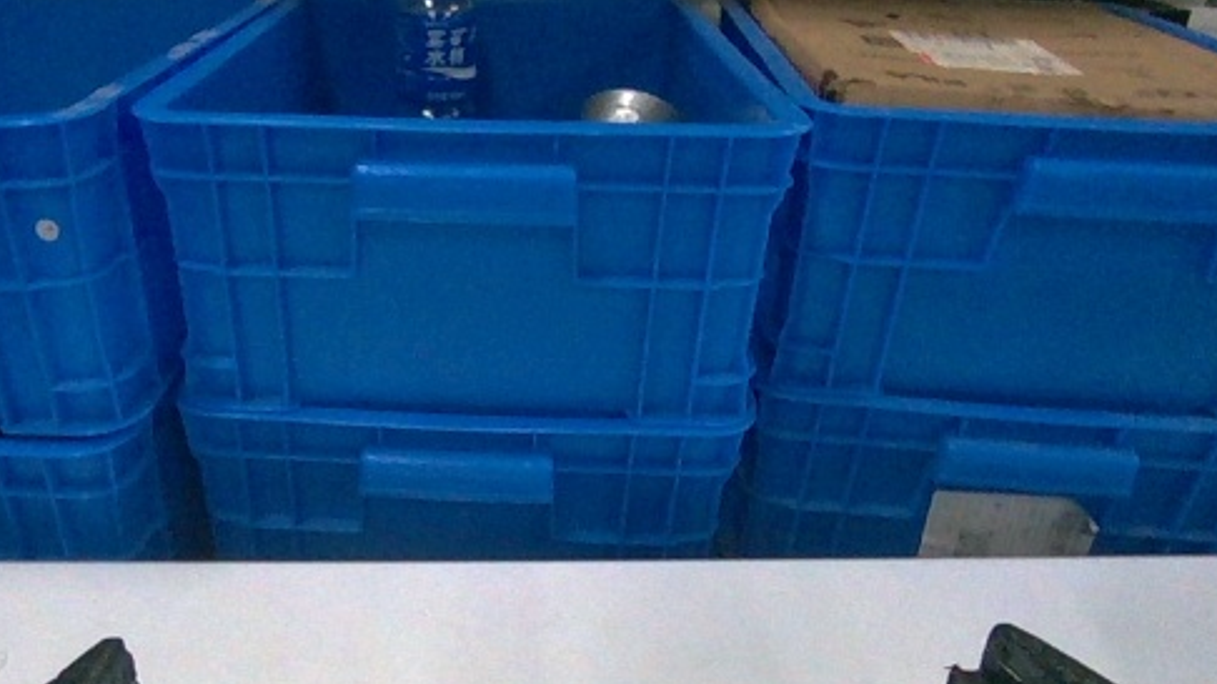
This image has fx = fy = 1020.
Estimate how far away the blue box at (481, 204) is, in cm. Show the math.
True size ~ 28.6 cm
Edges: (171, 204), (777, 204)
Size in the image = 777 - 171 = 606 px
Depth = focal length * true size / size in the image = 1020 * 28.6 / 606 = 48.1 cm
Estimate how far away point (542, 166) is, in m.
0.454
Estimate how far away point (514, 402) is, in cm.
53.1
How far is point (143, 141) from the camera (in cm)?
48.9
